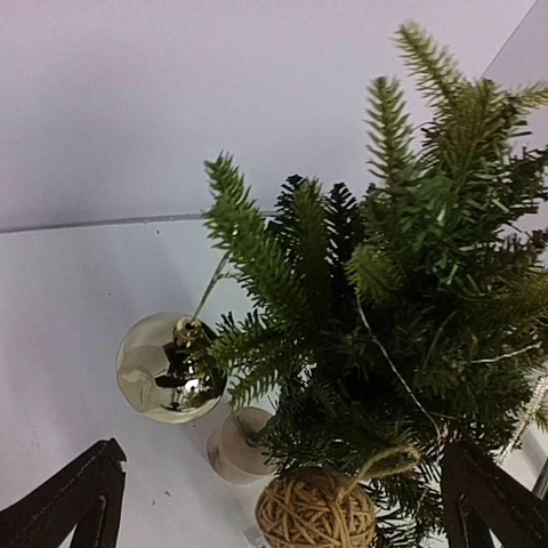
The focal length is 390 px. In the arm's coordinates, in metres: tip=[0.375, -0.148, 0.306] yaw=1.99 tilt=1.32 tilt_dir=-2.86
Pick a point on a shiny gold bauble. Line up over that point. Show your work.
Shiny gold bauble: pixel (164, 364)
Where the gripper would land: (132, 547)
Offset right in the picture ≈ -0.029 m, ignoring height (the point only appears right of the landing spot because of the viewpoint)
Offset up in the picture ≈ 0.061 m
Picture right, in the arm's axes = (cos(yaw), sin(yaw)) = (cos(1.99), sin(1.99)) = (-0.407, 0.913)
Picture up, in the arm's axes = (-sin(yaw), cos(yaw)) = (-0.913, -0.407)
Move = offset right * picture right + offset up * picture up = -0.029 * (-0.407, 0.913) + 0.061 * (-0.913, -0.407) = (-0.044, -0.051) m
Goal = tip + move = (0.375, -0.148) + (-0.044, -0.051) = (0.331, -0.199) m
Distance to move = sqrt((-0.044)^2 + (-0.051)^2) = 0.067 m
Lined up already (within 0.02 m)? 0.067 >= 0.02, so no
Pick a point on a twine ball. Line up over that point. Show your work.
Twine ball: pixel (316, 513)
Where the gripper would land: (132, 547)
Offset right in the picture ≈ 0.045 m
Offset up in the picture ≈ 0.003 m
Picture right, in the arm's axes = (cos(yaw), sin(yaw)) = (cos(1.99), sin(1.99)) = (-0.407, 0.913)
Picture up, in the arm's axes = (-sin(yaw), cos(yaw)) = (-0.913, -0.407)
Move = offset right * picture right + offset up * picture up = 0.045 * (-0.407, 0.913) + 0.003 * (-0.913, -0.407) = (-0.021, 0.040) m
Goal = tip + move = (0.375, -0.148) + (-0.021, 0.040) = (0.354, -0.108) m
Distance to move = sqrt((-0.021)^2 + 0.040^2) = 0.045 m
Lined up already (within 0.02 m)? 0.045 >= 0.02, so no
